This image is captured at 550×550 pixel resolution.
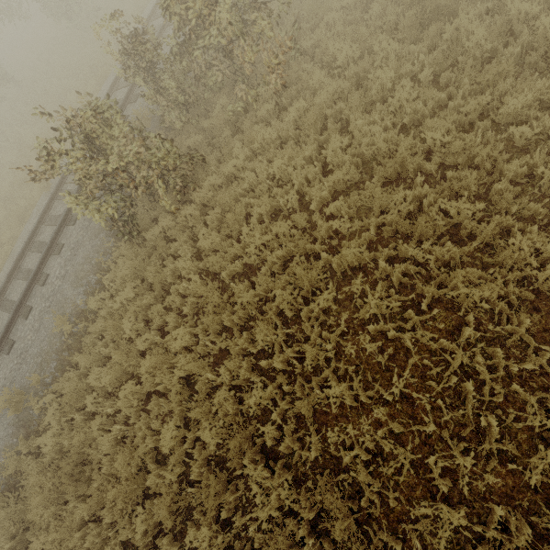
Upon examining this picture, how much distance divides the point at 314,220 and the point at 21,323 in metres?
9.07

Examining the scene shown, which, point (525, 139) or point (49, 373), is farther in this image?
point (49, 373)

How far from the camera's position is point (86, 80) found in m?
14.9

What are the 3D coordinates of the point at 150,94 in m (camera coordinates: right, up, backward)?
(-3.50, 5.09, -8.29)

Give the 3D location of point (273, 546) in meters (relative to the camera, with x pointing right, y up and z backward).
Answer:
(-0.02, -3.99, -4.32)

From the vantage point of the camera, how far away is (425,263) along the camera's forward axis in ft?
16.9

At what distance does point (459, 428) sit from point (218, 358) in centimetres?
440

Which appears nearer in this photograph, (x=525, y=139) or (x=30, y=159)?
(x=525, y=139)

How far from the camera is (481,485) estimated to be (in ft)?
12.3

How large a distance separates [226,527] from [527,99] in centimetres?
902

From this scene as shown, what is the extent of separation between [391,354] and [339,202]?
3322 mm

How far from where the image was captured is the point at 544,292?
4.27m

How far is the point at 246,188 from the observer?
757 cm

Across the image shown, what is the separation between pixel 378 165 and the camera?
231 inches

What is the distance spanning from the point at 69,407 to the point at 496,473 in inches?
328

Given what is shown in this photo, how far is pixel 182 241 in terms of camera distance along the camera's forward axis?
775 cm

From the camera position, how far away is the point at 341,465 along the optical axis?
4.60 m

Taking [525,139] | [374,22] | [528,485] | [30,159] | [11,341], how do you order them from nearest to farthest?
[528,485] < [525,139] < [374,22] < [11,341] < [30,159]

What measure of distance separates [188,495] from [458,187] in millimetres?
7316

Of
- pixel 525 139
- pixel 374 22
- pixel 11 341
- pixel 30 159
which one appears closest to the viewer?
pixel 525 139

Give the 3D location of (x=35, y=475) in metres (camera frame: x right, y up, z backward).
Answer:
(-5.26, -4.40, -6.53)

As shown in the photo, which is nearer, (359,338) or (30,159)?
(359,338)

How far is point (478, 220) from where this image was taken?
16.5 feet
